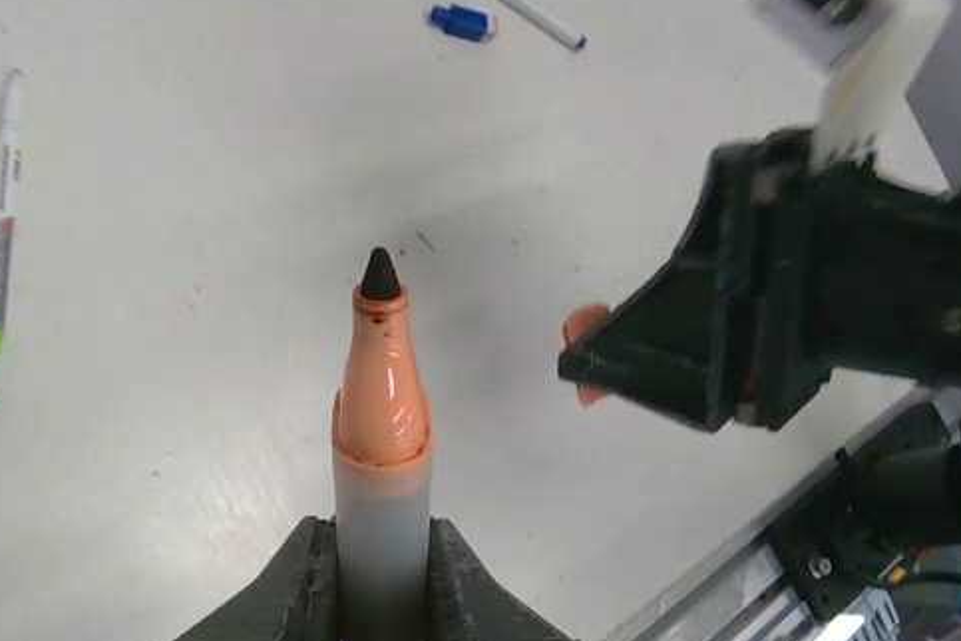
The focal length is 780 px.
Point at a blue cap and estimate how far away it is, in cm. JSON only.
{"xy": [458, 22], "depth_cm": 44.3}
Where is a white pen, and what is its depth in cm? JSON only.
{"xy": [524, 6], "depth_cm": 47.2}
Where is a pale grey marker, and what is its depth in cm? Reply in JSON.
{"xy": [384, 454], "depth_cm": 10.4}
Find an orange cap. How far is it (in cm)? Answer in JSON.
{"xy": [591, 321], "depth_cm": 35.1}
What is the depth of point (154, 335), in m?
0.350
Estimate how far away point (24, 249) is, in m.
0.334
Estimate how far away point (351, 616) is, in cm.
12.6
